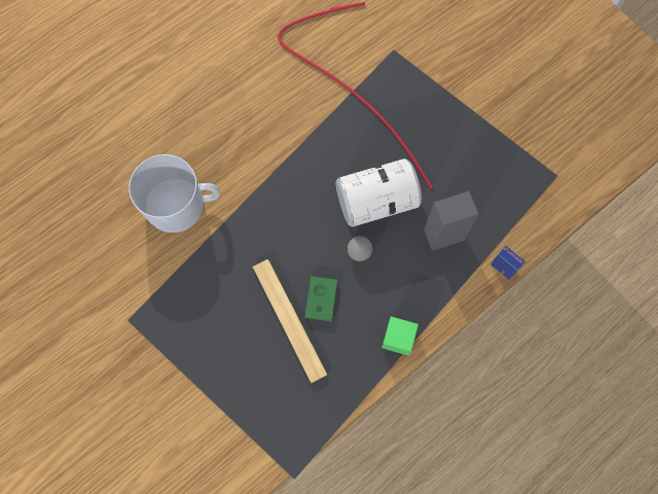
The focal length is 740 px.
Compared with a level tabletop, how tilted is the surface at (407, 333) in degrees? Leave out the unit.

0

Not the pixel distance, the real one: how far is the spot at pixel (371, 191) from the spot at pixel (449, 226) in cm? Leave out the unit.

12

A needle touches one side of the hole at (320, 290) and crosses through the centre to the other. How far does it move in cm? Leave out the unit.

2

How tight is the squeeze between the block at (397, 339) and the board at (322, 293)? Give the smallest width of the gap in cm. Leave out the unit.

8

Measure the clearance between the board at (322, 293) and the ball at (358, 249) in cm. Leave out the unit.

4

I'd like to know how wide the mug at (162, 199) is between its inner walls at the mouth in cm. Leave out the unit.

9

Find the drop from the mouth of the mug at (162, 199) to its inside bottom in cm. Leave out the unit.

8

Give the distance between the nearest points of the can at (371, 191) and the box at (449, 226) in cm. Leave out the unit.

3

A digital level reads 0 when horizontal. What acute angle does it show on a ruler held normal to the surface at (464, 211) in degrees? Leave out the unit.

89

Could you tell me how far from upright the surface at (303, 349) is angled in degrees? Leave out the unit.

90

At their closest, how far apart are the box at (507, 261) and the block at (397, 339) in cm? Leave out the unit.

15

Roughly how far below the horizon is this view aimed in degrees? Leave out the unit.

73

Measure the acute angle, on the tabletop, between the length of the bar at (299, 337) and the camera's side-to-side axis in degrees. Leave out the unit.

63

